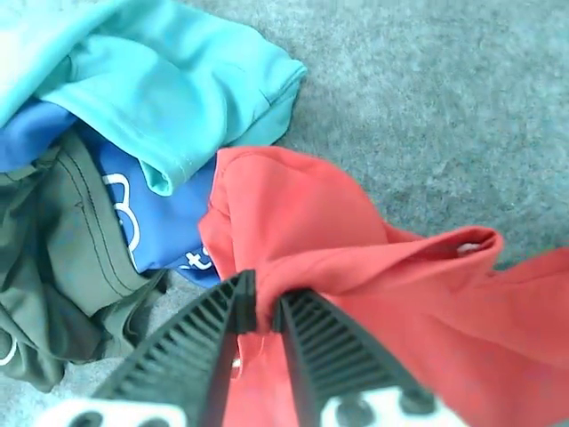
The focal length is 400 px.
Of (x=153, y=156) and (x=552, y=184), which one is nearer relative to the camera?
(x=153, y=156)

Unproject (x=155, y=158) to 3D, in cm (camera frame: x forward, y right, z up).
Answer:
(18.9, -6.0, 2.6)

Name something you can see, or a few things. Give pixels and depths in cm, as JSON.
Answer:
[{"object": "blue shirt", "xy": [170, 231], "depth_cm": 22.8}, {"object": "dark green shirt", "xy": [53, 258], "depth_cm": 23.2}, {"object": "teal shirt", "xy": [179, 80], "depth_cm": 23.1}]

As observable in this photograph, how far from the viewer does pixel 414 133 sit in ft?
0.85

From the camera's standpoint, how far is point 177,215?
22.8 cm

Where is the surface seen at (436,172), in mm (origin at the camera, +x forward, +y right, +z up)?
(258, 98, 27)

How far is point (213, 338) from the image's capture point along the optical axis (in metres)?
0.10

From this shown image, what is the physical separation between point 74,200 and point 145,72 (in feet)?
0.28

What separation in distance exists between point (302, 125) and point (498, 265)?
0.15 m

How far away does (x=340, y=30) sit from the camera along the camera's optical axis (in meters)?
0.26

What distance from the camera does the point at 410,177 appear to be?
0.852 ft

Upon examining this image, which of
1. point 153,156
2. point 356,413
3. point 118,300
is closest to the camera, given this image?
point 356,413

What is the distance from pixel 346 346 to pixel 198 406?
0.04m

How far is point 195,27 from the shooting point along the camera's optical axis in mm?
249

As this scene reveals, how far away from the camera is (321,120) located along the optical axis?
26.4 cm

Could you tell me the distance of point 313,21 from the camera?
26.2cm

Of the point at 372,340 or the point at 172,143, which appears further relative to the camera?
the point at 172,143

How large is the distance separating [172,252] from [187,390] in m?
0.16
